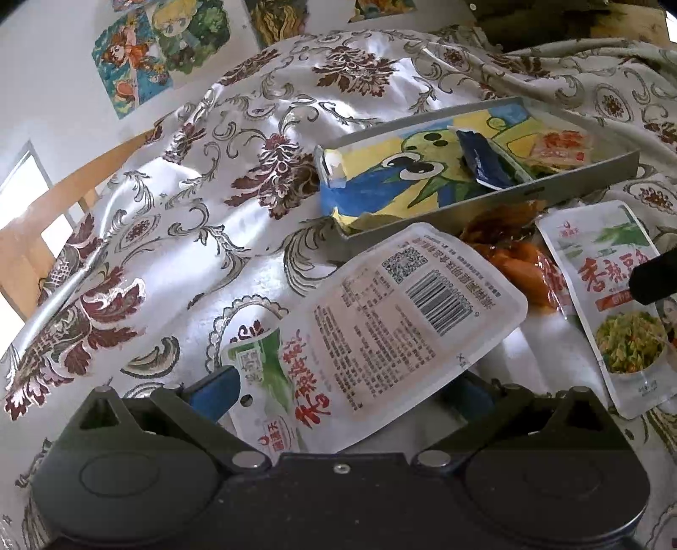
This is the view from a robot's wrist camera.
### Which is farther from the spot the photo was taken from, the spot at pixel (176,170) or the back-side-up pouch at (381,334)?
the spot at pixel (176,170)

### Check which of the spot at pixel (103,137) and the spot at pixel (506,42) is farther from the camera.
the spot at pixel (103,137)

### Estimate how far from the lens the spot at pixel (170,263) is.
26.0 cm

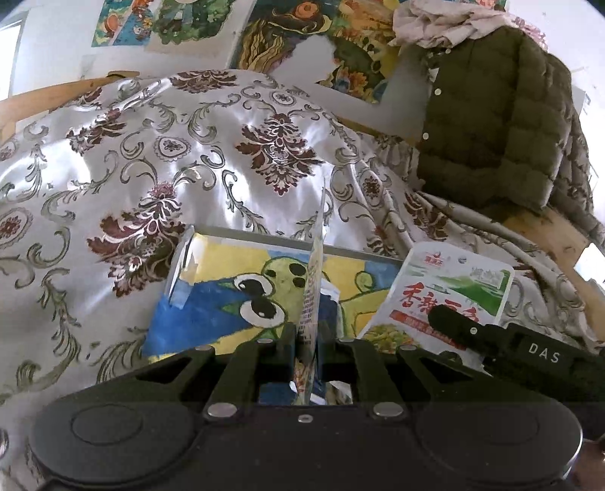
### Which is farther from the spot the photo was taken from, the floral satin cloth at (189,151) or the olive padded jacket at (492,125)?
the olive padded jacket

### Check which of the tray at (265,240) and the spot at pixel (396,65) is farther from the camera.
the spot at pixel (396,65)

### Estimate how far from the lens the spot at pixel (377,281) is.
45.4 cm

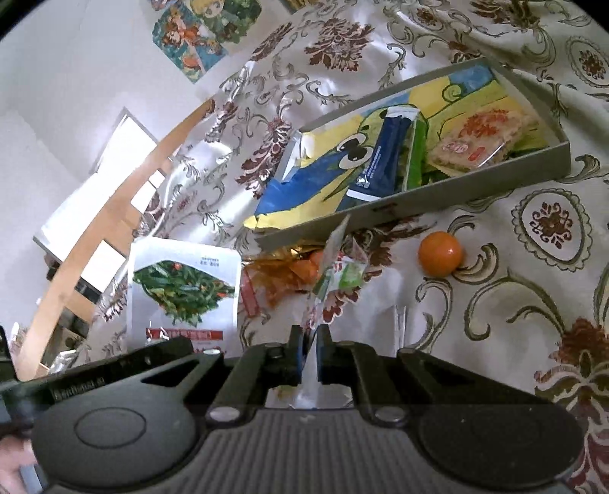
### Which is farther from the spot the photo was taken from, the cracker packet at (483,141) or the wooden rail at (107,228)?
the wooden rail

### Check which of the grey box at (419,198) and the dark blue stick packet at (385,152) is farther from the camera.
the dark blue stick packet

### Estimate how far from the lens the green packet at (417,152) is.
27.4 cm

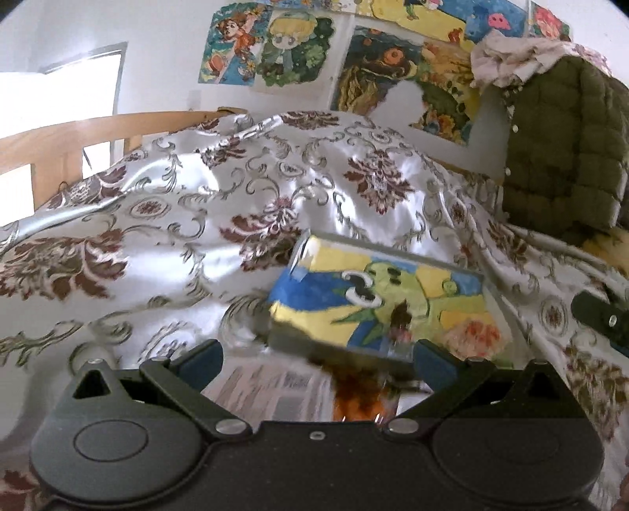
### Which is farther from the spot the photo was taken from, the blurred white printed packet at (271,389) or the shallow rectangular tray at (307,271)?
the shallow rectangular tray

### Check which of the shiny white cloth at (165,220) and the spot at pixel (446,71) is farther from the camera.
the spot at pixel (446,71)

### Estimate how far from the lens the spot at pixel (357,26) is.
79.9 cm

